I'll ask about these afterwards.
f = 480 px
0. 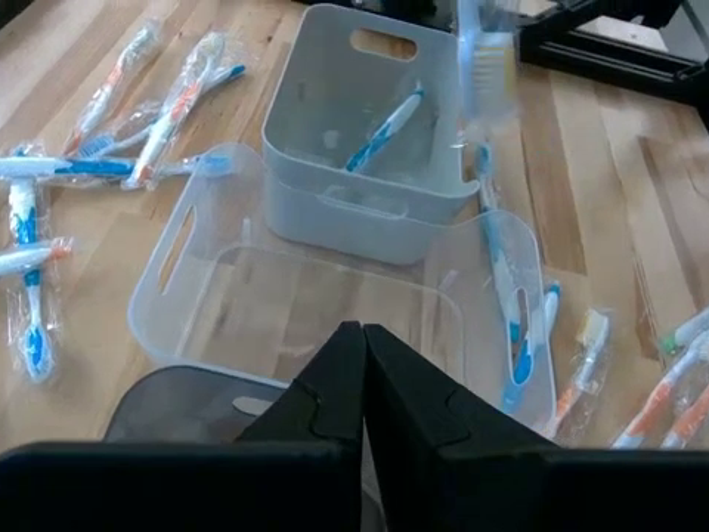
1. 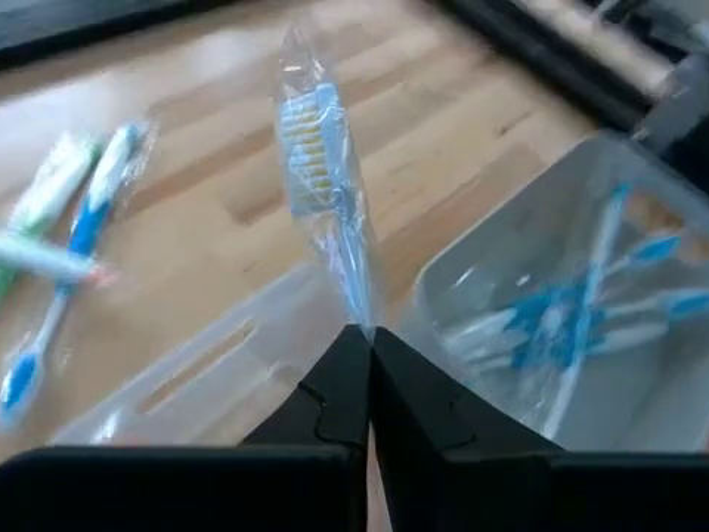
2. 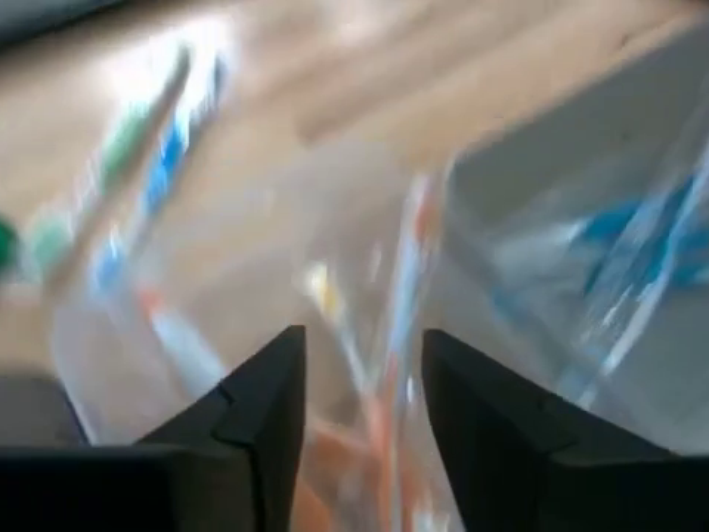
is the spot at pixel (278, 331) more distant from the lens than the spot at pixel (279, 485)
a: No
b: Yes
b

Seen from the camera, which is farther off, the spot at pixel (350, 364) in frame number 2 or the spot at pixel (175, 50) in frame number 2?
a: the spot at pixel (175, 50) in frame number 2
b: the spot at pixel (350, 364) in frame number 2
a

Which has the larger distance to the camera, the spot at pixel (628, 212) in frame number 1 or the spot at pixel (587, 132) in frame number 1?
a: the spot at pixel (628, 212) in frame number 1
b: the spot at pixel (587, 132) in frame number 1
b

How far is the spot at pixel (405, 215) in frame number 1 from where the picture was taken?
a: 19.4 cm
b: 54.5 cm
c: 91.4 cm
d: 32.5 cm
d

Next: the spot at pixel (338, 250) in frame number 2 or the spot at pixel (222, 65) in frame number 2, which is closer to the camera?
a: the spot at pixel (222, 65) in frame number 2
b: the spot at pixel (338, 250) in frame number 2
b

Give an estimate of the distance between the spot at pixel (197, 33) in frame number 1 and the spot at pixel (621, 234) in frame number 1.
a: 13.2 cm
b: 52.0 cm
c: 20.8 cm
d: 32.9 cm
d

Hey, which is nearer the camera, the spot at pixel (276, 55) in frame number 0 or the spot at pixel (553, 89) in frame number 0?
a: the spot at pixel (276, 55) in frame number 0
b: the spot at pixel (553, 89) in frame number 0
a

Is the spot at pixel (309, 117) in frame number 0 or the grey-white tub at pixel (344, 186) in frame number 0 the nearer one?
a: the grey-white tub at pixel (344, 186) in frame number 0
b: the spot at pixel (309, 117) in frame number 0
a

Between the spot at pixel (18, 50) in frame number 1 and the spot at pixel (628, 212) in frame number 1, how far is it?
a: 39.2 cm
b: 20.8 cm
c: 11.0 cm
a

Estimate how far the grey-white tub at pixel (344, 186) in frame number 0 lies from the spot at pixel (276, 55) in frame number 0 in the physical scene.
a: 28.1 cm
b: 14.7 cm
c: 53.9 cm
a

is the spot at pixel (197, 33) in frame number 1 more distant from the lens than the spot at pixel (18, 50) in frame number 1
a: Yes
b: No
a

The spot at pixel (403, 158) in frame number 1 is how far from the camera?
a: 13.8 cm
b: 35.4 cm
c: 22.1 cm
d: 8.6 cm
b

